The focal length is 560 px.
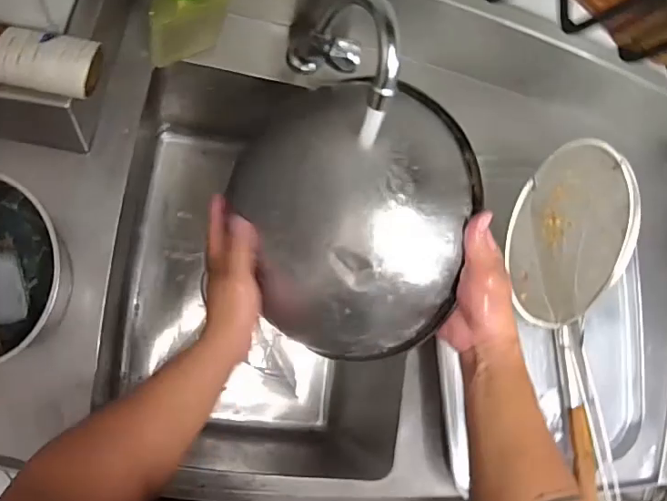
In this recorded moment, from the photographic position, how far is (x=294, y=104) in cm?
61.8

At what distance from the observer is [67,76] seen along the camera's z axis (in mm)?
398

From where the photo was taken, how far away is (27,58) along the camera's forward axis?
39.0 cm

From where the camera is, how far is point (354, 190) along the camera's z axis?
1.601ft

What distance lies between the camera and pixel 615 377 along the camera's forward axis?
75.7 centimetres

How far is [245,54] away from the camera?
0.65m

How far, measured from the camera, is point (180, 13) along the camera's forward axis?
0.55m

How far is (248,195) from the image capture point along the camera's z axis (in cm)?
56.3

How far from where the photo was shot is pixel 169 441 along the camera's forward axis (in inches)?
17.20

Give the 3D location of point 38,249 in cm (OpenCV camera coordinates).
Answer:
(-31.4, 0.1, 53.9)

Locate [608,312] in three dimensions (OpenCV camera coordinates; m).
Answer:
(0.412, 0.095, 0.771)
